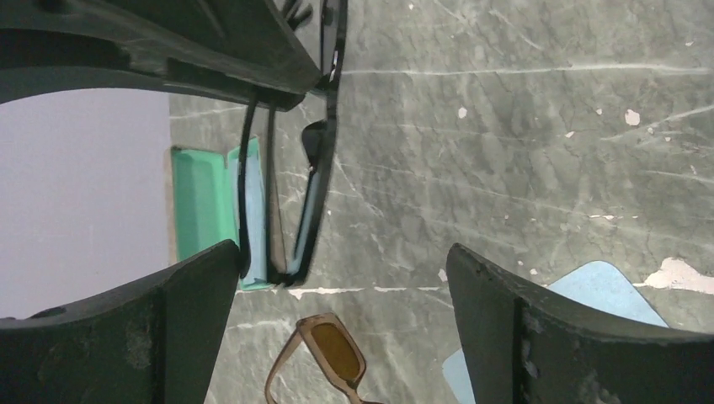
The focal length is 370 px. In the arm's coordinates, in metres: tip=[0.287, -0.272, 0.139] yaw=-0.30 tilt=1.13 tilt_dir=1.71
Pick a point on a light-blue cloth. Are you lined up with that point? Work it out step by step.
Light-blue cloth: at (596, 285)
Spot straight below the gripper: (473, 241)
Error right in the picture ~ 0.068 m
Error up in the picture ~ -0.022 m
Picture right, in the arm's axes = (cos(yaw), sin(yaw)) = (cos(-0.30), sin(-0.30)) = (0.955, -0.296)
Picture up, in the arm's axes = (-sin(yaw), cos(yaw)) = (0.296, 0.955)
Move = error right * picture right + error up * picture up = 0.068 * (0.955, -0.296) + (-0.022) * (0.296, 0.955) = (0.058, -0.041) m
Goal = tip + move = (0.287, -0.272) + (0.058, -0.041) = (0.345, -0.313) m
Distance to move = sqrt(0.058**2 + (-0.041)**2) = 0.071 m
Lined up (within 0.02 m)? 0.071 >= 0.02, so no
